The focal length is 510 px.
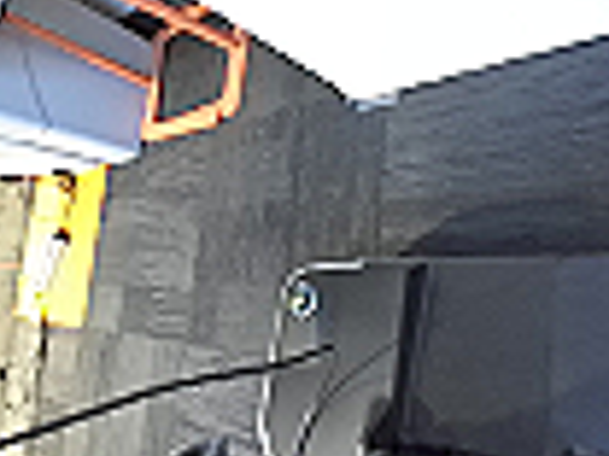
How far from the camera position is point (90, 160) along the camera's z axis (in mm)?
1825

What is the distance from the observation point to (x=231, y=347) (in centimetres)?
130.8

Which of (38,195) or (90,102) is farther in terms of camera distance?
(38,195)

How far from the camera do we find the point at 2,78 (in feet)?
4.704

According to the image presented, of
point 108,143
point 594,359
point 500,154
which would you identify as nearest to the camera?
point 594,359

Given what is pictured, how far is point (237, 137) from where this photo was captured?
56.86 inches

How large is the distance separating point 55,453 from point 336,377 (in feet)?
4.985

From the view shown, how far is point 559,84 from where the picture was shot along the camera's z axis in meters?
0.879

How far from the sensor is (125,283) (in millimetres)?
1710

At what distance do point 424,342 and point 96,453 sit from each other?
134.9cm

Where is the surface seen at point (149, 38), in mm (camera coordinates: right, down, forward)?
(-572, -702, 1867)

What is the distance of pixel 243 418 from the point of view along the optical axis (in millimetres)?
1211

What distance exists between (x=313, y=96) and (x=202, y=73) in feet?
1.631

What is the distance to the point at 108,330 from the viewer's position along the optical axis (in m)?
1.732

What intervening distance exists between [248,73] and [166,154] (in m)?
0.417

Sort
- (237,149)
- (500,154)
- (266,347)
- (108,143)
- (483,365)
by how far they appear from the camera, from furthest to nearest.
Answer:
(108,143)
(237,149)
(266,347)
(500,154)
(483,365)

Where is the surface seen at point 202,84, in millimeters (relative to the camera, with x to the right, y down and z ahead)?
(-319, -447, 1582)

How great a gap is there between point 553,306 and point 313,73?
35.27 inches

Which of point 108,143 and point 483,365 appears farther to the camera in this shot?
point 108,143

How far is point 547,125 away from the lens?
88.1 cm

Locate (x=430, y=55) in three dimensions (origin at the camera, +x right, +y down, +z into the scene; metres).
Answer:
(0.239, -0.329, 0.969)

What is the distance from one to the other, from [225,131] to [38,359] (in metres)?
1.266

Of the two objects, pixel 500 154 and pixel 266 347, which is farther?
pixel 266 347
